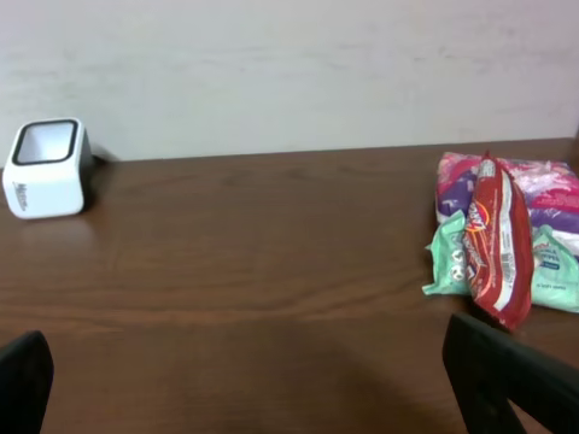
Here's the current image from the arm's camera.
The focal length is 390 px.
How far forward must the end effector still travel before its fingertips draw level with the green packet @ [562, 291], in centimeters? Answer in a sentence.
Along the tool axis, the green packet @ [562, 291] sits beyond the tool tip by 18.1 centimetres.
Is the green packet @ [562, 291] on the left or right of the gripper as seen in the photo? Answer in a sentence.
The green packet @ [562, 291] is positioned to the gripper's right.
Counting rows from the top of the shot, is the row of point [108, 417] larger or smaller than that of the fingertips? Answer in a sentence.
The row number is larger for point [108, 417].
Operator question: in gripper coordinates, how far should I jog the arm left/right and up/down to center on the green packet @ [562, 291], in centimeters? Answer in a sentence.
Aligning the claw with the green packet @ [562, 291] in the gripper's own frame takes 25.3 centimetres right and 10.8 centimetres down.
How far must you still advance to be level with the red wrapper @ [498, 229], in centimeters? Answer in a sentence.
The forward distance from the fingertips along the gripper's axis to the red wrapper @ [498, 229] is 20.3 centimetres.
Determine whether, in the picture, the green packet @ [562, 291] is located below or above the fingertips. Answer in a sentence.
The green packet @ [562, 291] appears above the fingertips in the picture.
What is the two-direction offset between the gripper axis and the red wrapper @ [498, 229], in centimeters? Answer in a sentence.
The in-plane displacement from the gripper axis to the red wrapper @ [498, 229] amounts to 20.5 centimetres right and 6.6 centimetres down.
